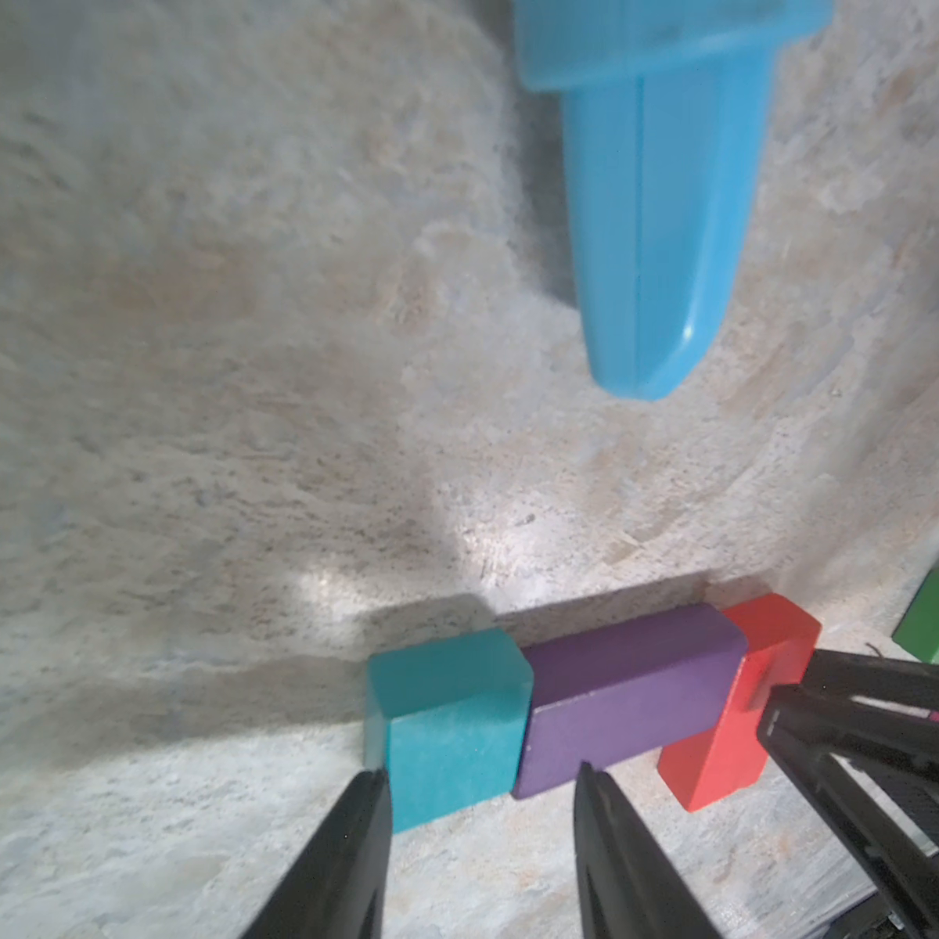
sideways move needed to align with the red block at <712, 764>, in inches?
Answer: right 2.4 in
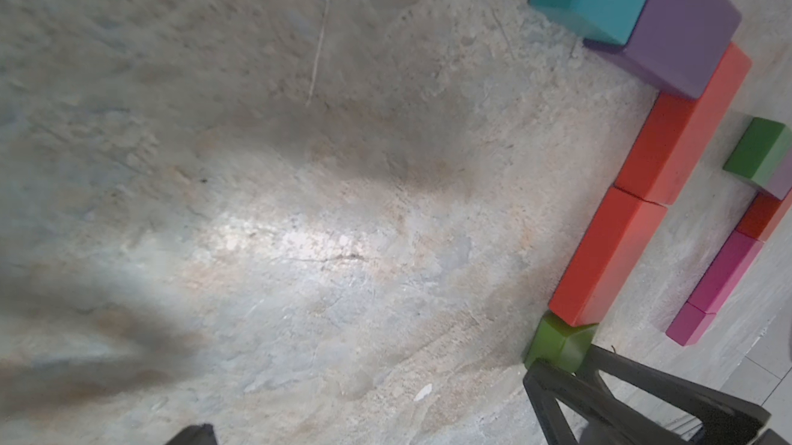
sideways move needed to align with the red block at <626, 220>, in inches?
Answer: right 3.7 in
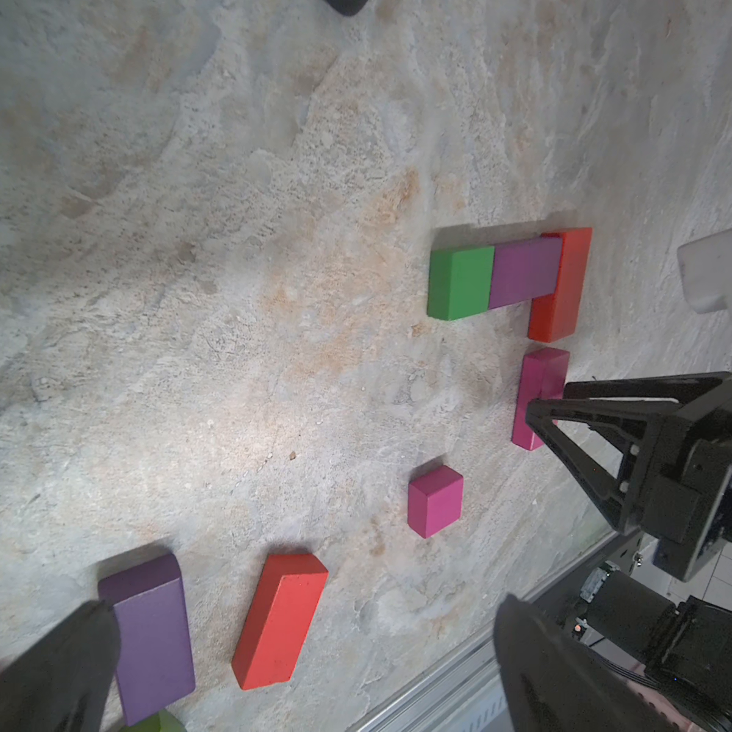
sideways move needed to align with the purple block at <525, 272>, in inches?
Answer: right 4.5 in
